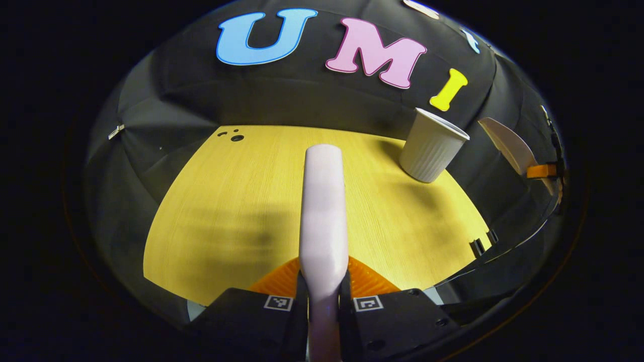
| the point at x=332, y=184 distance from lens | 122mm |
| which farther the point at x=441, y=149 or the point at x=352, y=109 | the point at x=352, y=109 |
| closer to camera (the point at x=422, y=189 vs the point at x=295, y=120) | the point at x=422, y=189 |
| depth of the point at x=224, y=223 | 289mm |
| the point at x=240, y=271 depth from viewpoint | 220mm |
| the point at x=240, y=271 → the point at x=332, y=184 length | 251mm |
